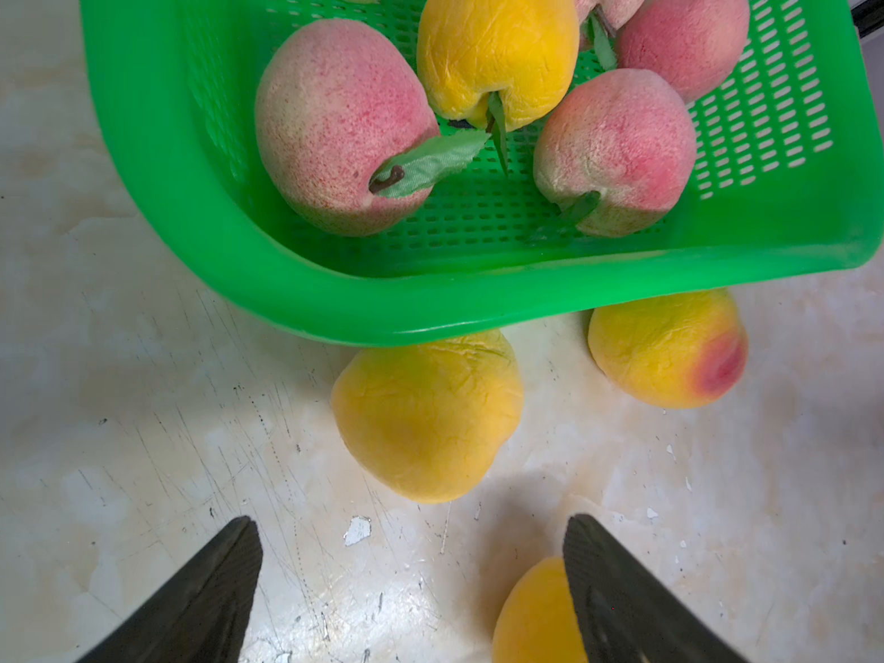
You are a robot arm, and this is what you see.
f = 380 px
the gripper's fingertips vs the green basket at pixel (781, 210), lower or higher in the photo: Lower.
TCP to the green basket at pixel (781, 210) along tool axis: 188 mm.
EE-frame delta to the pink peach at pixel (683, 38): Right 165 mm, up 130 mm, forward 211 mm.
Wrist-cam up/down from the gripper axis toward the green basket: Up.
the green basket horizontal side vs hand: Right.
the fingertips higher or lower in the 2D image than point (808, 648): Higher.
